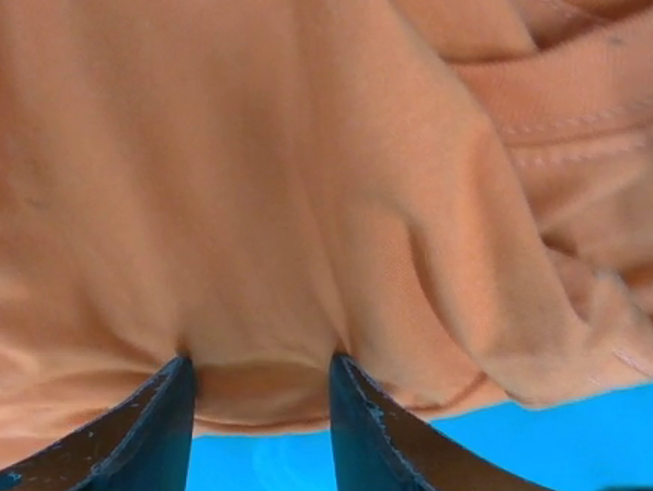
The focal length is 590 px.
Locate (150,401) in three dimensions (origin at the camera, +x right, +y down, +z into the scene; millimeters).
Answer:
(-32, 28, 103)

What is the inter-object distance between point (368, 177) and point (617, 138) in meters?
0.050

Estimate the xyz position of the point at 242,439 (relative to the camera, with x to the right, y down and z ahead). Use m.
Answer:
(-0.024, 0.055, 0.162)

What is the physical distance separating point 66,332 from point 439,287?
8.5 cm

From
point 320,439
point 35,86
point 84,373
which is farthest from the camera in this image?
point 320,439

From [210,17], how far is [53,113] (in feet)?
0.124

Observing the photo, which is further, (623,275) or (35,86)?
(623,275)

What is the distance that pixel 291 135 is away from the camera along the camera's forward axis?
126mm

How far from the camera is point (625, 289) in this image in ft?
0.433

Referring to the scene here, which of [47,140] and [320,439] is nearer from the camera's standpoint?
[47,140]

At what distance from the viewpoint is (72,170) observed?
0.123 m

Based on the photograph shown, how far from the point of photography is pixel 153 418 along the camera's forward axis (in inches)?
3.75

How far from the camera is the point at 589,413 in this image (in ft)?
0.563

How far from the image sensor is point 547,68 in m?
0.121

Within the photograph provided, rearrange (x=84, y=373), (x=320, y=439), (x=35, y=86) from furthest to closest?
1. (x=320, y=439)
2. (x=84, y=373)
3. (x=35, y=86)

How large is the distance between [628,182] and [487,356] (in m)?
0.046

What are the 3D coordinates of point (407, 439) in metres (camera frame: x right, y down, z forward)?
(0.013, 0.030, 0.091)

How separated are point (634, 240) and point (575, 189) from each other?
0.94 inches

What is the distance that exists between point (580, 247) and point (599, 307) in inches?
0.66

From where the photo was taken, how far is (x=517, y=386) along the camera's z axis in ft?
0.440

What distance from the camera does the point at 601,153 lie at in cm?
12.3

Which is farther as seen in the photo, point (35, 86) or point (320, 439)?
point (320, 439)

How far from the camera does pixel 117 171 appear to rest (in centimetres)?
12.4
